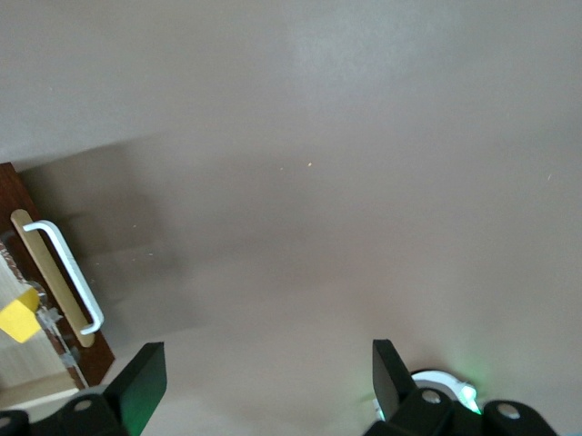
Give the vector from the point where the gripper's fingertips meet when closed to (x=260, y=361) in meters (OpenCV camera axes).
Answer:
(-0.053, 0.217, 0.518)

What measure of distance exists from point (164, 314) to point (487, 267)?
0.590m

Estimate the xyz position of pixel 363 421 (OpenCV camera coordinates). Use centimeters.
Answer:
(14.7, 42.5, 73.3)

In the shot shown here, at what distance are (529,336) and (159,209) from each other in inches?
28.37

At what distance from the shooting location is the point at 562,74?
0.518m

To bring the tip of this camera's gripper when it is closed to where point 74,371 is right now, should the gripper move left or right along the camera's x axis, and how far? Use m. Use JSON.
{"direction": "left", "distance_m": 0.277}

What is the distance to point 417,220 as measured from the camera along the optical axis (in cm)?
59.0

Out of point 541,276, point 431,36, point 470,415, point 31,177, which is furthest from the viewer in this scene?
point 541,276

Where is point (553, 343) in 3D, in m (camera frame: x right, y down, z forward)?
(0.502, 0.240, 0.672)

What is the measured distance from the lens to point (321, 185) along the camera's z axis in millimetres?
571

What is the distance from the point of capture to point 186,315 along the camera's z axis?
647 millimetres

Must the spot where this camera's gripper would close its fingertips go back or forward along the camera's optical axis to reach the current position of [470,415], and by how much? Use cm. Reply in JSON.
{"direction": "back", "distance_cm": 6.1}

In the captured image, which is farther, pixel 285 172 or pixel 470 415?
pixel 285 172

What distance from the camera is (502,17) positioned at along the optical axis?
0.494 meters

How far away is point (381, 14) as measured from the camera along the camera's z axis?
1.616ft

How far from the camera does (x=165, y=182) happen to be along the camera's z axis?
0.567m

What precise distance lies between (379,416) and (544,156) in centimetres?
58.3

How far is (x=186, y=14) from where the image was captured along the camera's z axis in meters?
0.491

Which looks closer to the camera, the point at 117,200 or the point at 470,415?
the point at 470,415

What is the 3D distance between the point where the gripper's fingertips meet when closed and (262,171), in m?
0.424

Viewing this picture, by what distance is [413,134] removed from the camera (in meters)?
0.546

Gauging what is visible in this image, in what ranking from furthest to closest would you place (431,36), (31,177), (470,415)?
1. (31,177)
2. (431,36)
3. (470,415)

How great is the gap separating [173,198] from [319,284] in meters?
0.291

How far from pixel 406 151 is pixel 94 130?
48.7 cm

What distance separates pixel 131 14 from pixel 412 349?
73.1cm

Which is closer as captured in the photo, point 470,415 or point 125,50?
point 470,415

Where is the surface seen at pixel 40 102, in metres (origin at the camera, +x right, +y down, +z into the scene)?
(-0.381, -0.177, 0.525)
